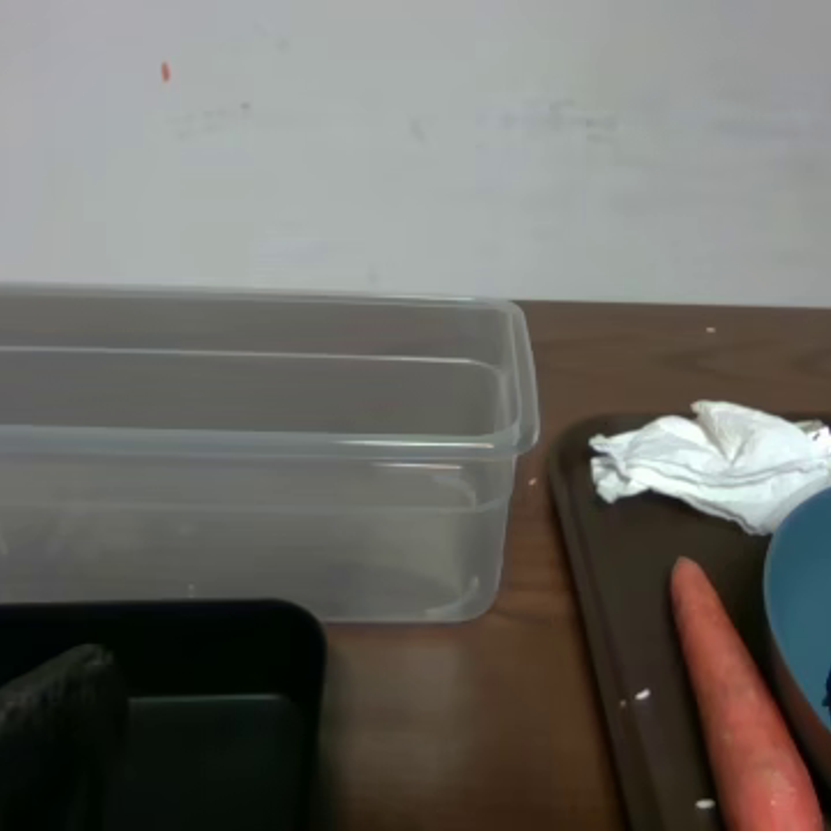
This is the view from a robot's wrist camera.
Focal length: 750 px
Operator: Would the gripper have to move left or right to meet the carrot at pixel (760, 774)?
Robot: right
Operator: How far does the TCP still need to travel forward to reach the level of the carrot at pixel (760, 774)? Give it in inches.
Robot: 3
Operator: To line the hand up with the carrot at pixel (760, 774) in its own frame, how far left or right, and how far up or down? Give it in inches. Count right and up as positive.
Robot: (3, -5)
